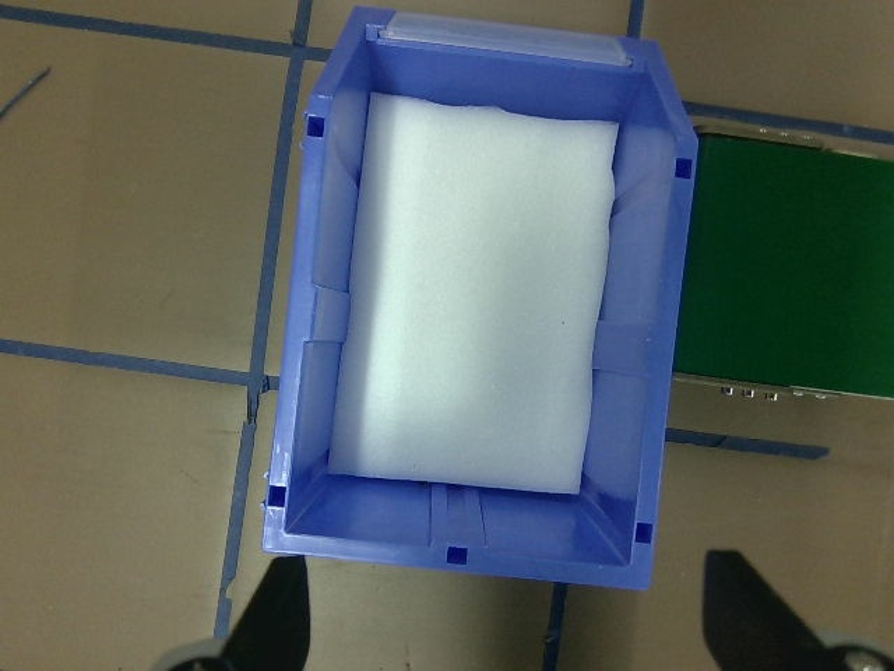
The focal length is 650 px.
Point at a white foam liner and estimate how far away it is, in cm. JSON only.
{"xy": [477, 294], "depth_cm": 42.9}
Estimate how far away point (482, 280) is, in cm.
42.9
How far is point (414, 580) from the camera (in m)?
0.462
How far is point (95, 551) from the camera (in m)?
0.460
